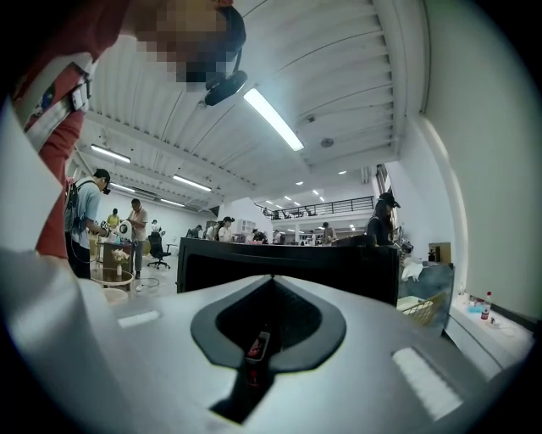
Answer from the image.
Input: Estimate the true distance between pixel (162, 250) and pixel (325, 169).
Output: 531.3 centimetres
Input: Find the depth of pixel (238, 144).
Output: 229.3 centimetres
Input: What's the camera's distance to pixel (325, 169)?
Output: 270.1 centimetres
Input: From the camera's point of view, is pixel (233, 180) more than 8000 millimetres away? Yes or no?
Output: No
